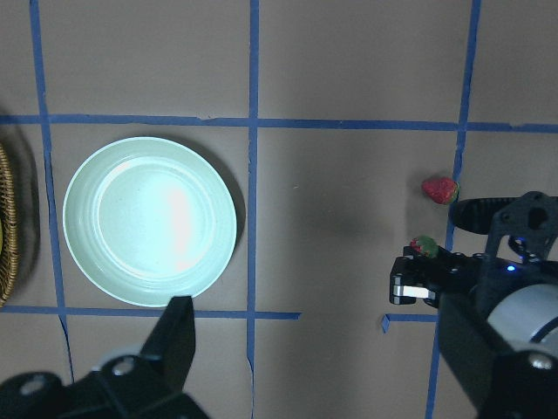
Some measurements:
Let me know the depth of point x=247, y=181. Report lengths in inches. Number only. 18.8
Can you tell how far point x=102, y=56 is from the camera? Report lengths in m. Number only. 0.449
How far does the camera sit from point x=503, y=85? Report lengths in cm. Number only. 45.5
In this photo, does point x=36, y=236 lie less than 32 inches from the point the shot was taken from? yep
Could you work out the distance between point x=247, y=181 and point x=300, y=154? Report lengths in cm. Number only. 6.9
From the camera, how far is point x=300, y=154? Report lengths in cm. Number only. 47.1
